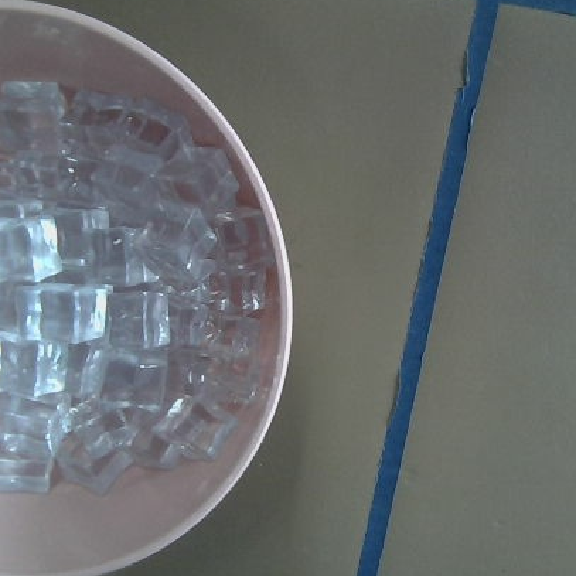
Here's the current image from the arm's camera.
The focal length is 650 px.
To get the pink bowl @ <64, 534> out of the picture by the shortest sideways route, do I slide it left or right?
Left.
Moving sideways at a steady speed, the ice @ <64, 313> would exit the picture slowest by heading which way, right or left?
Right.
